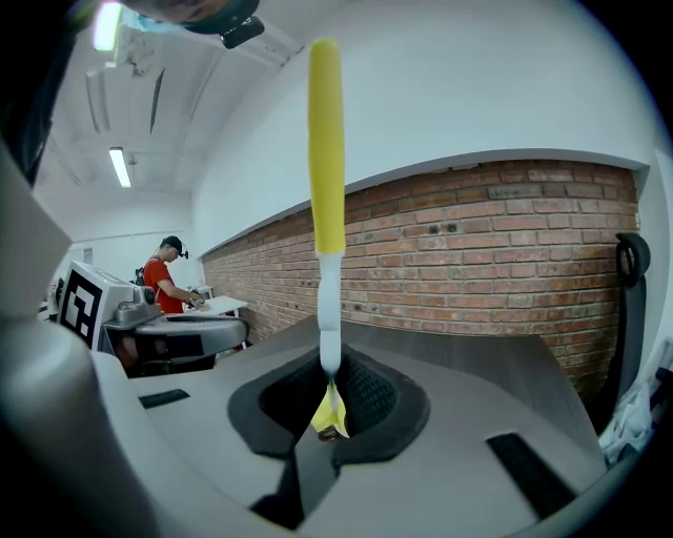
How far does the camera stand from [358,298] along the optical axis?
0.809 metres

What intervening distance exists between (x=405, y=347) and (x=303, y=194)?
0.830m

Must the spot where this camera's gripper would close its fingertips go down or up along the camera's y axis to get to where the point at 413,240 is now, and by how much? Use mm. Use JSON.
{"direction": "up", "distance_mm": 163}

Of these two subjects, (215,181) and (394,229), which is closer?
(394,229)

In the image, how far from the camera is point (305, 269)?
1.005 metres

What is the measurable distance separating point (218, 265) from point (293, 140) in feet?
7.199

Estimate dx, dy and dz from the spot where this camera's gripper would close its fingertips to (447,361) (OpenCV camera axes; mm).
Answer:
(375, 267, 311)

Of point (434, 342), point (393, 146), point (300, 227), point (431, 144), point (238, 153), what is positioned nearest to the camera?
point (431, 144)

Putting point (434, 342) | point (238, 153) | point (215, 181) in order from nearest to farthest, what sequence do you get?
1. point (434, 342)
2. point (238, 153)
3. point (215, 181)

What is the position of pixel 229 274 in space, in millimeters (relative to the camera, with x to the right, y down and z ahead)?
(-1386, 111, 1827)

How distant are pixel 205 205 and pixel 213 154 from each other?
757mm

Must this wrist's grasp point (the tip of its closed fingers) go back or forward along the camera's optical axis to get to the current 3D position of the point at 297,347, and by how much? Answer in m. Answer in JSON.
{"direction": "forward", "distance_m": 0.529}

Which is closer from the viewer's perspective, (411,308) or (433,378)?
(433,378)

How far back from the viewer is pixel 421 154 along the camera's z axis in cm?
43.3

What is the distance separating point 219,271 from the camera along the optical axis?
2093mm

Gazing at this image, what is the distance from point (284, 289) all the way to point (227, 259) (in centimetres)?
122.6

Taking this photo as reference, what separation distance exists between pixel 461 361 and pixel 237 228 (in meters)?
1.680

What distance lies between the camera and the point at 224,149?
54.15 inches

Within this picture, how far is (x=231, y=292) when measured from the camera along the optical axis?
1864 millimetres

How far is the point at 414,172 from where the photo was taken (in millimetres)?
521

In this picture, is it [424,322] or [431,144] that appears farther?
[424,322]

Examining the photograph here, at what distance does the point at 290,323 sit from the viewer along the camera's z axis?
116.6 cm

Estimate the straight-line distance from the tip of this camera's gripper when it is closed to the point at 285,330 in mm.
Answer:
796

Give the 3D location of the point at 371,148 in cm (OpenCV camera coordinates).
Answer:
(13.5, -45.4, 52.2)

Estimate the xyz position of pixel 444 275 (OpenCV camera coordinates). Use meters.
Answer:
(0.432, 0.039, 0.567)

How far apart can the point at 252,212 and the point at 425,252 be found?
113.6 cm

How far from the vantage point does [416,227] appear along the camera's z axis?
1.989 feet
